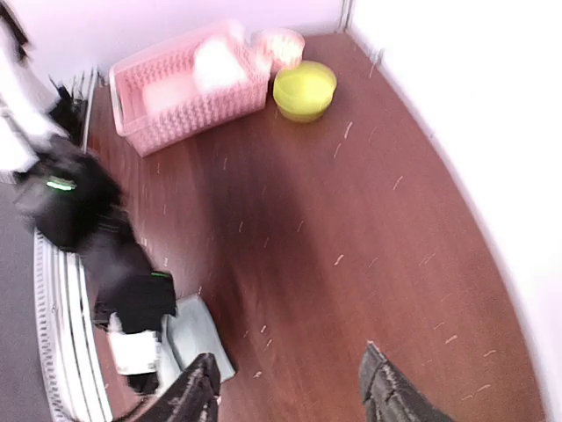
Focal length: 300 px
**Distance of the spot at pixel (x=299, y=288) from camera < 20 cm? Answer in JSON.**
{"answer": false}

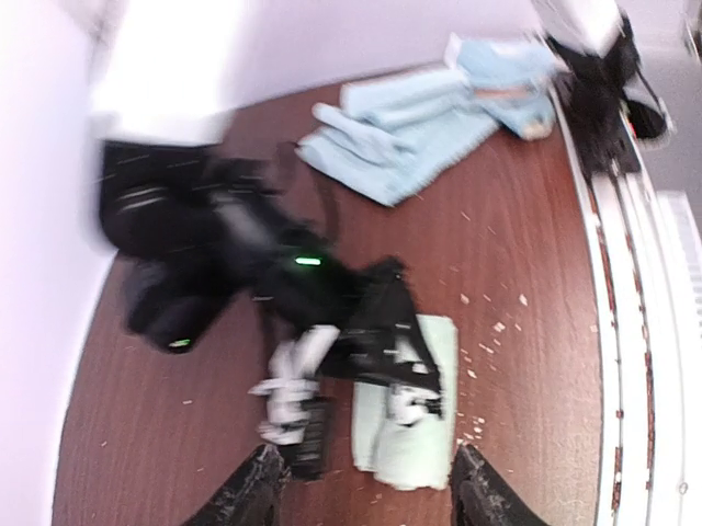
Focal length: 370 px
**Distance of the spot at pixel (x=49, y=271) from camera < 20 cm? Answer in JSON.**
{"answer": false}

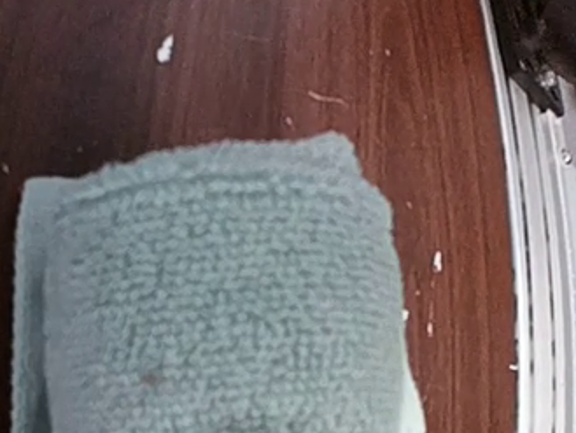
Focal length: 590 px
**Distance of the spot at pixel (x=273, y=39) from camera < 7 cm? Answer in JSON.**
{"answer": false}

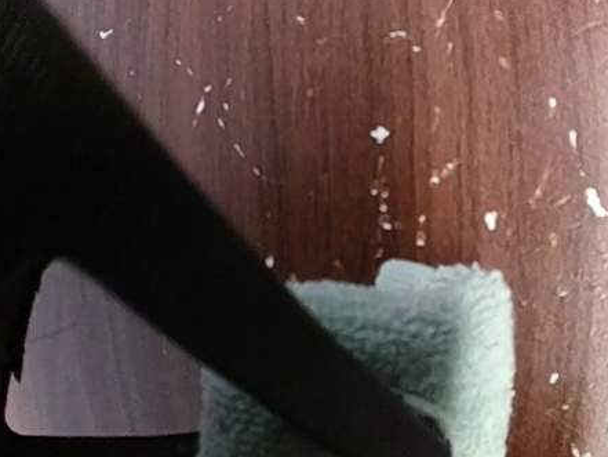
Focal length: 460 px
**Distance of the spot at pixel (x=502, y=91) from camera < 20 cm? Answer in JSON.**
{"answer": true}

